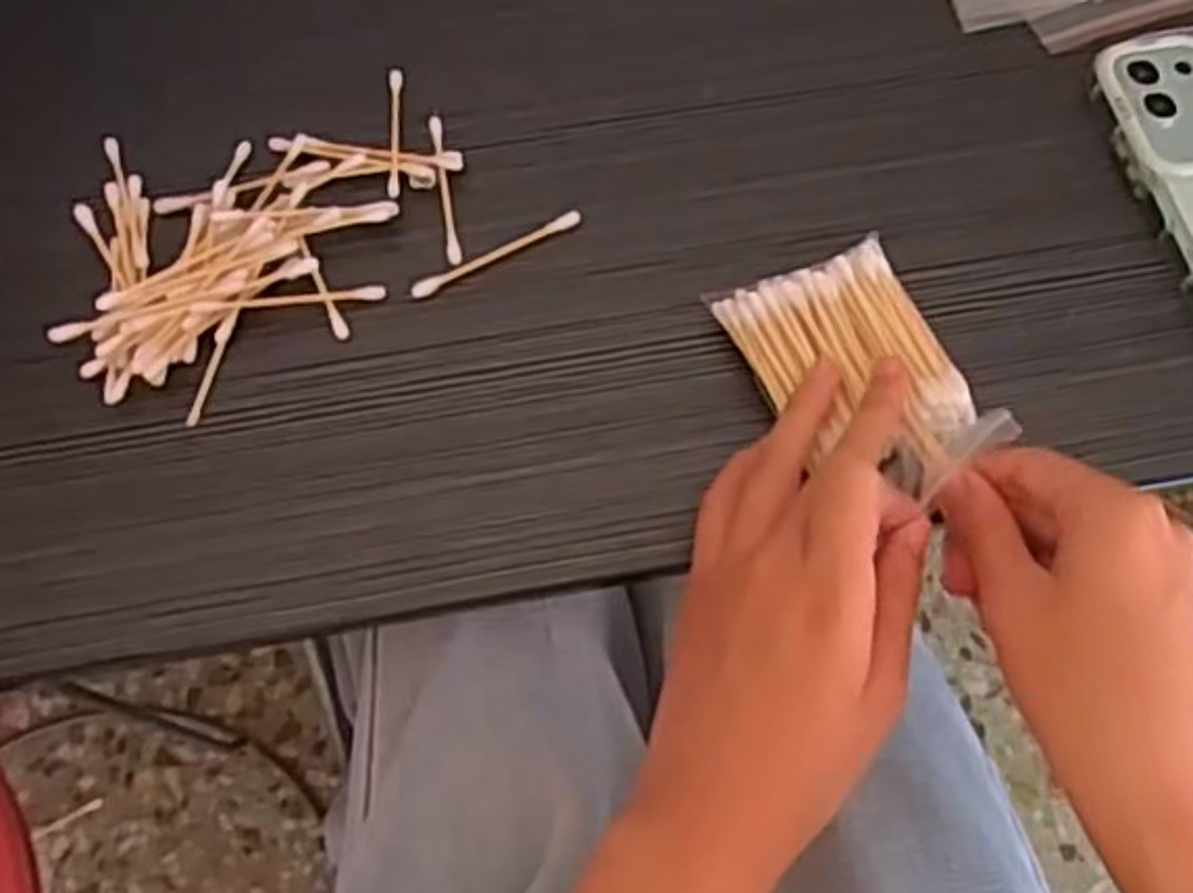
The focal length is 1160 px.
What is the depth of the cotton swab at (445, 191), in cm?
46.2
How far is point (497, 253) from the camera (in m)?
0.45
